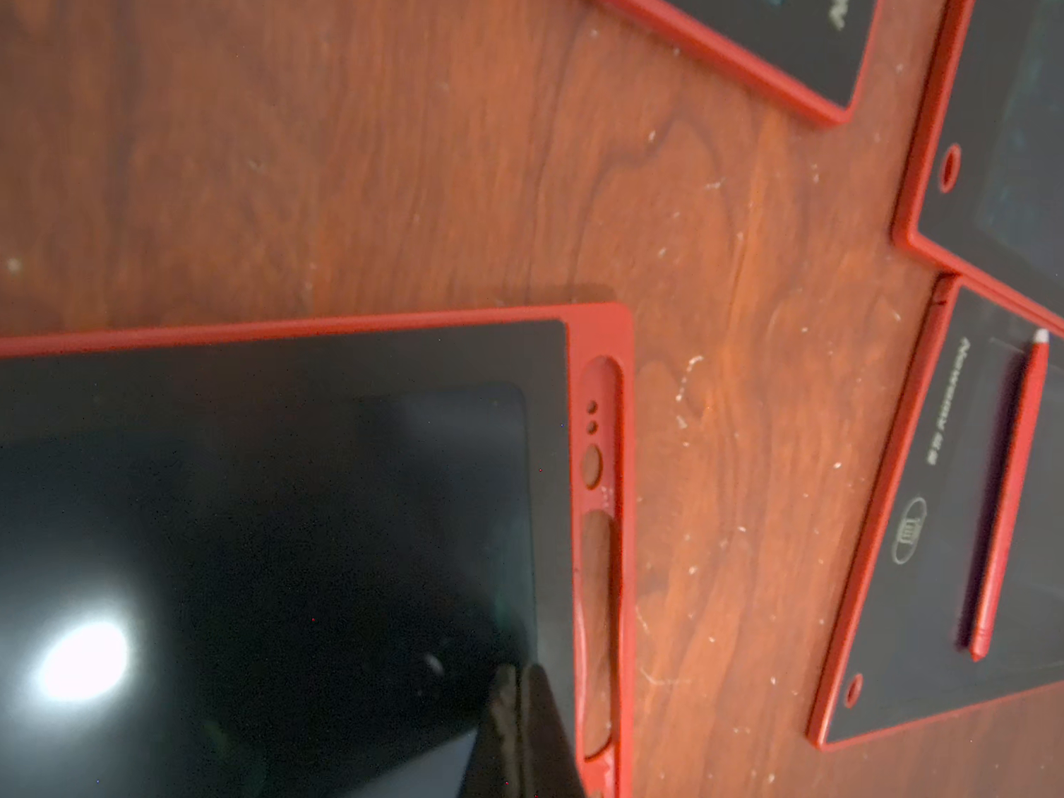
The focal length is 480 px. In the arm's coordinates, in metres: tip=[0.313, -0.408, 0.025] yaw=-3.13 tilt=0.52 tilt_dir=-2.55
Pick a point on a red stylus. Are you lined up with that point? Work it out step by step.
Red stylus: at (1035, 369)
Spot straight below the gripper: (512, 657)
Offset right in the image ≈ 0.182 m
Offset up in the image ≈ 0.050 m
Image right, in the arm's axes = (cos(yaw), sin(yaw)) = (cos(-3.13), sin(-3.13)) = (-1.000, -0.012)
Image up, in the arm's axes = (-sin(yaw), cos(yaw)) = (0.012, -1.000)
Move = offset right × image right + offset up × image up = 0.182 × (-1.000, -0.012) + 0.050 × (0.012, -1.000) = (-0.181, -0.052) m
Goal = tip + move = (0.313, -0.408) + (-0.181, -0.052) = (0.132, -0.460) m
Distance to move = √((-0.181)² + (-0.052)²) = 0.188 m
Lined up (within 0.02 m)? 0.188 ≥ 0.02, so no
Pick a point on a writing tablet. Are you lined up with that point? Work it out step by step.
Writing tablet: at (1058, 175)
Spot straight below the gripper: (512, 657)
Offset right in the image ≈ 0.179 m
Offset up in the image ≈ 0.106 m
Image right, in the arm's axes = (cos(yaw), sin(yaw)) = (cos(-3.13), sin(-3.13)) = (-1.000, -0.012)
Image up, in the arm's axes = (-sin(yaw), cos(yaw)) = (0.012, -1.000)
Move = offset right × image right + offset up × image up = 0.179 × (-1.000, -0.012) + 0.106 × (0.012, -1.000) = (-0.178, -0.108) m
Goal = tip + move = (0.313, -0.408) + (-0.178, -0.108) = (0.135, -0.516) m
Distance to move = √((-0.178)² + (-0.108)²) = 0.208 m
Lined up (within 0.02 m)? 0.208 ≥ 0.02, so no
